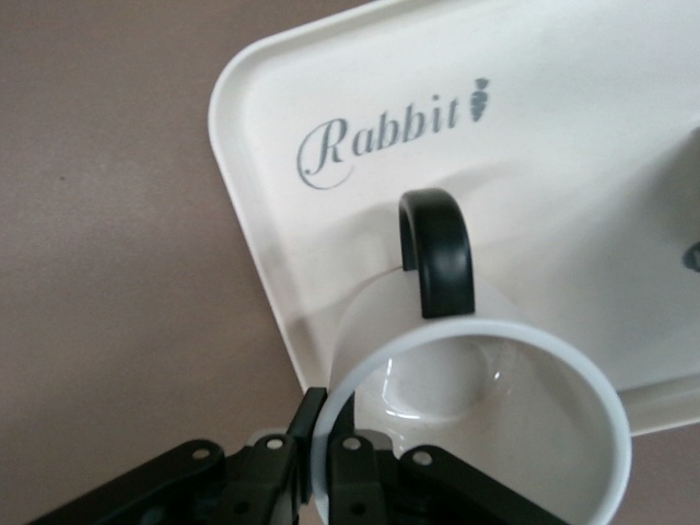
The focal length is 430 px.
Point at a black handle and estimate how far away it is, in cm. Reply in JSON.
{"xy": [438, 252], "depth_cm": 11.7}
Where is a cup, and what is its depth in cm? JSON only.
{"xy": [481, 405], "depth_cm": 19.8}
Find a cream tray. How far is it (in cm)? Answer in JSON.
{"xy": [569, 142], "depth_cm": 18.0}
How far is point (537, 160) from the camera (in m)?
0.183
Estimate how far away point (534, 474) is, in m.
0.157
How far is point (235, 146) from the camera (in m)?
0.182
